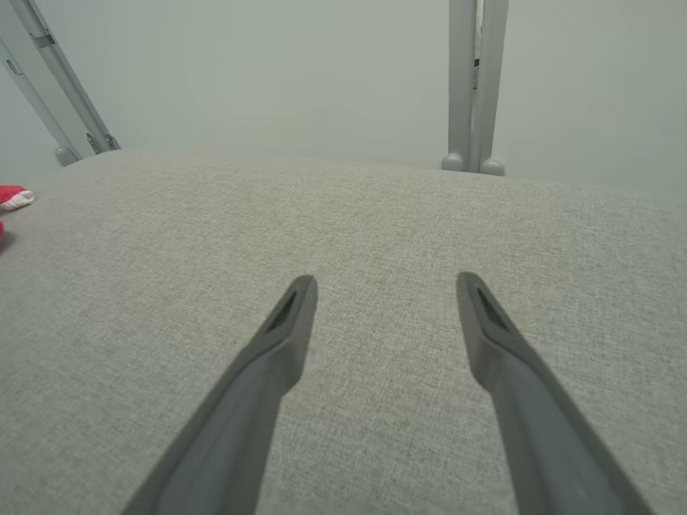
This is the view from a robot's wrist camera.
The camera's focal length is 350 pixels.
Question: What's the camera's distance to the surface at (526, 224), in inches?
Answer: 9.4 inches

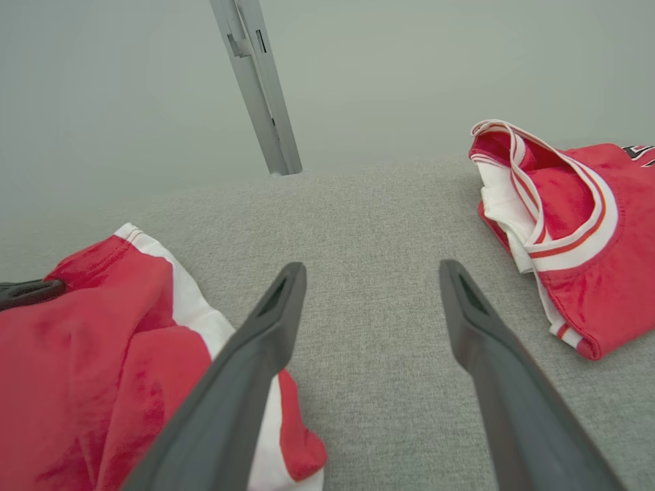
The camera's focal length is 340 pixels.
Question: What's the camera's distance to the surface at (597, 25), in inches?
Answer: 19.7 inches

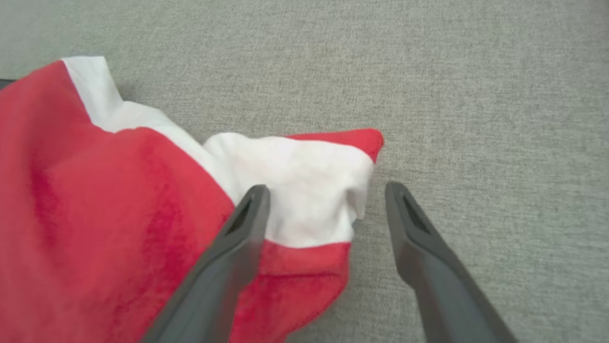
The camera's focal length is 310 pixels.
Question: What's the camera's distance to the surface at (12, 169), in inches?
Answer: 4.5 inches

